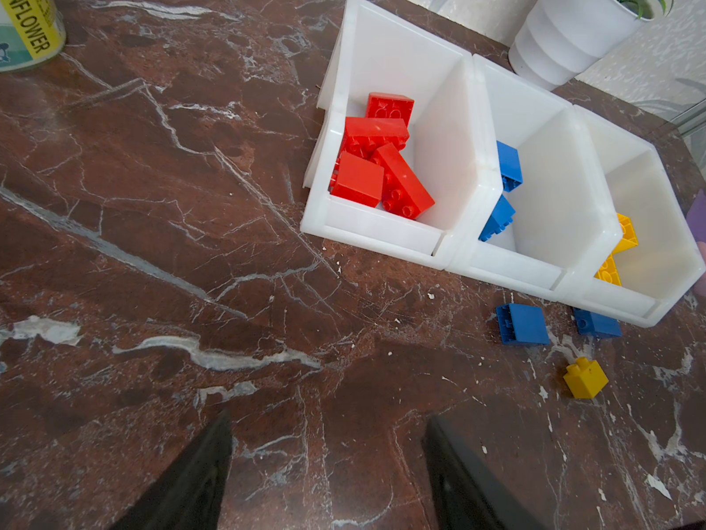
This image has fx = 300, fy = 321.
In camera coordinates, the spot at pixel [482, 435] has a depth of 24.0 cm.
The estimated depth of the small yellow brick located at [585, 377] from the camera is 28.3 cm.
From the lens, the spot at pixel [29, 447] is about 13.6 cm away.
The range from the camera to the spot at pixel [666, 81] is 61.8 cm.
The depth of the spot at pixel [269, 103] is 27.1 cm.
